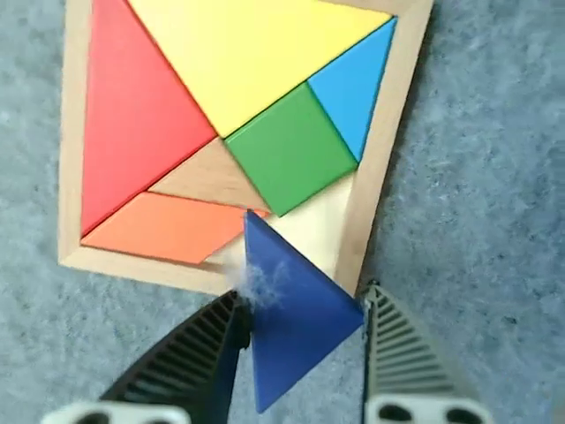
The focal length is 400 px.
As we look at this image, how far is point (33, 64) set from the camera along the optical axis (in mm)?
145

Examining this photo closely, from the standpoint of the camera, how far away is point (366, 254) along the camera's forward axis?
0.518 feet

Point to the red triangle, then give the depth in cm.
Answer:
(131, 116), 13.8 cm

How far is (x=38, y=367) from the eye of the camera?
0.632 feet

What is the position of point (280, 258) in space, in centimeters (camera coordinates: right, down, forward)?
(-0.1, 1.3, 11.2)

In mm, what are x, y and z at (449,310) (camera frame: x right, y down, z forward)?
(68, 40, 162)

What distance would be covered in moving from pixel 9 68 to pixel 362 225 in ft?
0.465

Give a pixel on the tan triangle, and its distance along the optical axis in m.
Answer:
(207, 176), 0.143 m

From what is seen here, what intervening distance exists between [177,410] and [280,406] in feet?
0.407

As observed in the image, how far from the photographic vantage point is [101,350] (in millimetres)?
185

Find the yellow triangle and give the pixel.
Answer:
(247, 54)

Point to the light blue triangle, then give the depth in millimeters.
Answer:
(353, 88), 129 millimeters

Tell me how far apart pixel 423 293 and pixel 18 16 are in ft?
0.598

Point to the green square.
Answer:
(290, 145)

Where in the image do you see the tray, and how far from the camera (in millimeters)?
[75,132], 143 millimeters

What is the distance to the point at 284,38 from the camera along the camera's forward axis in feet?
0.413

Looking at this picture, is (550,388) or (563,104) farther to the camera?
(550,388)

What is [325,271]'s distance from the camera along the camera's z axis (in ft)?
0.514

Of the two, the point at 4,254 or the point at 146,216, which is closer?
the point at 146,216

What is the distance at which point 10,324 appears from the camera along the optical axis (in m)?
0.185

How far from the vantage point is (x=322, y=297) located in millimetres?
113

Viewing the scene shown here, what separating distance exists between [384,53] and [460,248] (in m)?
0.078

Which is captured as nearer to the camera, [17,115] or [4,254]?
[17,115]
